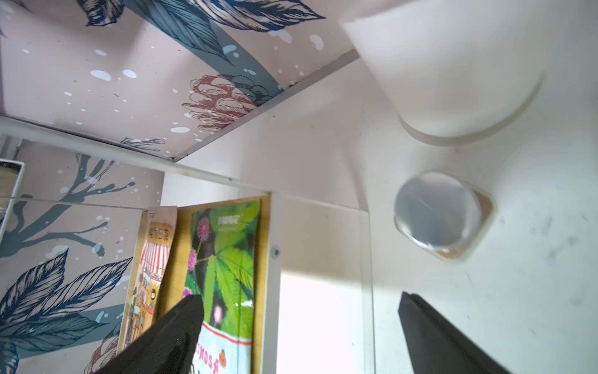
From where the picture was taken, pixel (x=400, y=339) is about 21.9 cm away.
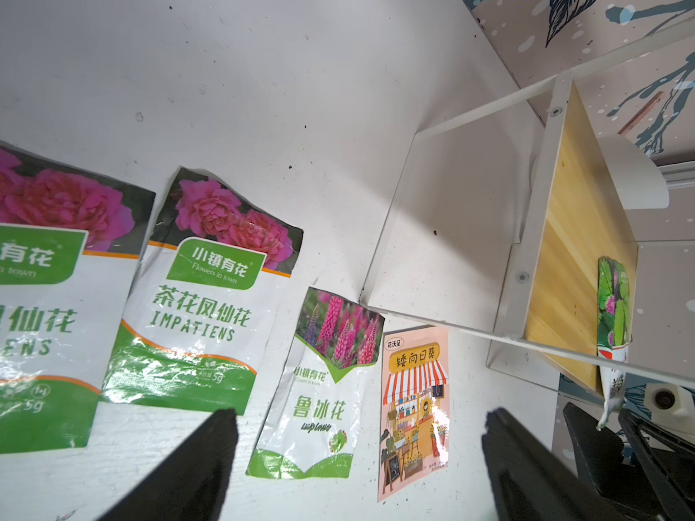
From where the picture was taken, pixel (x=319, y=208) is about 27.4 cm away.
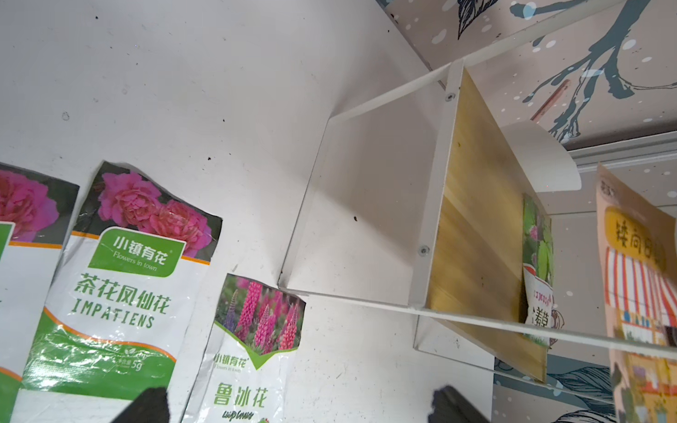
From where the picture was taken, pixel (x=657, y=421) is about 18.2 cm away.
